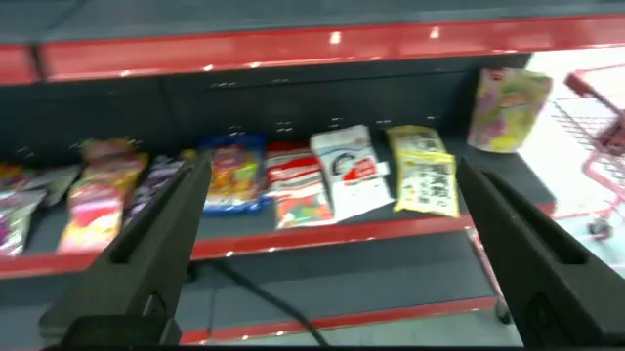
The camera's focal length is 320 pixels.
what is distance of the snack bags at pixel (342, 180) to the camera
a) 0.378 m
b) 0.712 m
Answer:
b
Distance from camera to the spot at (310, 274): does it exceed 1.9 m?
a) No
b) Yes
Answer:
a
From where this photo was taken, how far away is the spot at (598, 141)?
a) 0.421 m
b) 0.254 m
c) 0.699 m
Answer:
c
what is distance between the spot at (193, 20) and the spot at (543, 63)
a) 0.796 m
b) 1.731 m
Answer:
a
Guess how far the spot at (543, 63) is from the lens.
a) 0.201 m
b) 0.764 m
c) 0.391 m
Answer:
b
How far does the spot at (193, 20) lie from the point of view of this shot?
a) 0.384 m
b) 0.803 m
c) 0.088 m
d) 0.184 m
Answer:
a
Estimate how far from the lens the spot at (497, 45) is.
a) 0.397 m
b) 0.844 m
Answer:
a
